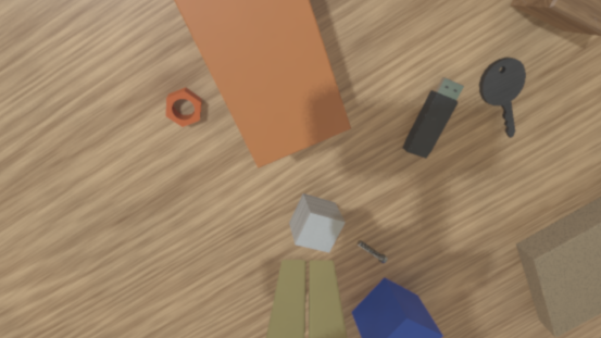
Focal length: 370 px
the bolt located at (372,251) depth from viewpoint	25.1 centimeters
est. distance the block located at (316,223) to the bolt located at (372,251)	6.3 centimeters
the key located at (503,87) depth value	21.5 centimeters
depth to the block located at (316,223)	21.0 centimeters
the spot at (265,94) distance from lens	13.4 centimeters
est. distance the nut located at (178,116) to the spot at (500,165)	20.6 centimeters
